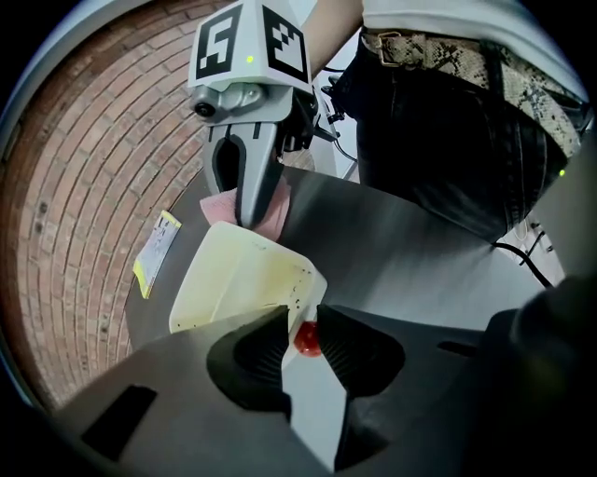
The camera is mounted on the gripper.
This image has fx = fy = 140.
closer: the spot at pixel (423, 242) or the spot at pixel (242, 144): The spot at pixel (242, 144).
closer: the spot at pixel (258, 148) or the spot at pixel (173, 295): The spot at pixel (258, 148).
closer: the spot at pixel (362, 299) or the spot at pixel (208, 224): The spot at pixel (362, 299).
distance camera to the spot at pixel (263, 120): 8.4 cm.
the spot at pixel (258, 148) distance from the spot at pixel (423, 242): 22.6 cm.
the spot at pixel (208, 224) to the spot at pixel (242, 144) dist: 26.8 cm.
